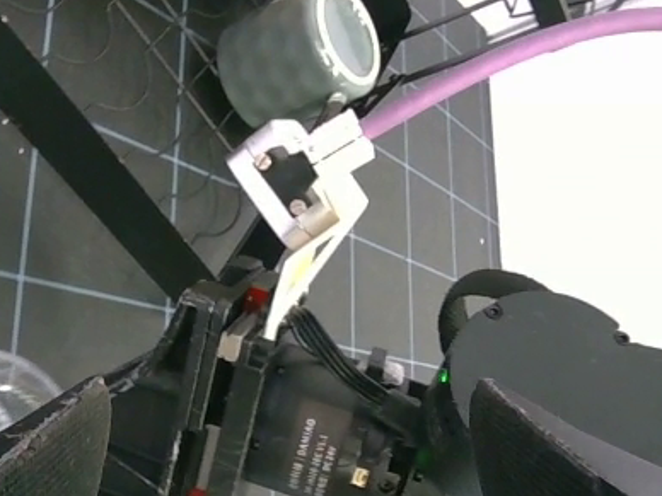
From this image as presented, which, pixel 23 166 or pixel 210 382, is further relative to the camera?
pixel 23 166

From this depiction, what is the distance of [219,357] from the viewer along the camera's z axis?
0.720 feet

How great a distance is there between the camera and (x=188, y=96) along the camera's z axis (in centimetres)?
49.7

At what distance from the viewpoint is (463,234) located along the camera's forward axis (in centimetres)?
83.3

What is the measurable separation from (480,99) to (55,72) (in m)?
0.67

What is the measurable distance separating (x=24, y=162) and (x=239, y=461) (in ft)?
0.81

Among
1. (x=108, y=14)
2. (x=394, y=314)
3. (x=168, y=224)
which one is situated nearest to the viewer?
(x=168, y=224)

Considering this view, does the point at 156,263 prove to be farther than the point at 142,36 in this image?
No

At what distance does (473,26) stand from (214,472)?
0.89 metres

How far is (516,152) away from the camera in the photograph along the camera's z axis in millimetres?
994

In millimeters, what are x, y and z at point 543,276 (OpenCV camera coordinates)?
(289, 41, 926)

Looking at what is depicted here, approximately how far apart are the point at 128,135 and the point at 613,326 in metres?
0.35

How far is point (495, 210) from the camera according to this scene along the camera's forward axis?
932 millimetres

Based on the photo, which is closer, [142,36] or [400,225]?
[142,36]

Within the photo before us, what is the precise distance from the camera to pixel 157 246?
384mm

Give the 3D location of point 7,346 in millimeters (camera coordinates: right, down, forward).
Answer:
(-174, 53, 350)

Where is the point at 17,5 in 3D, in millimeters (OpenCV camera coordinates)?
(-184, -142, 398)

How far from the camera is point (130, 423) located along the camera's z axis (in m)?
0.24

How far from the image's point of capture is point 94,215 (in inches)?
16.20

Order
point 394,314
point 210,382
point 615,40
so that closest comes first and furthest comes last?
point 210,382 < point 394,314 < point 615,40

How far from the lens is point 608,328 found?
181 millimetres

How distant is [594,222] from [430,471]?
774 millimetres

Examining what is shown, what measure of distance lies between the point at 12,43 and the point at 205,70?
0.693 ft
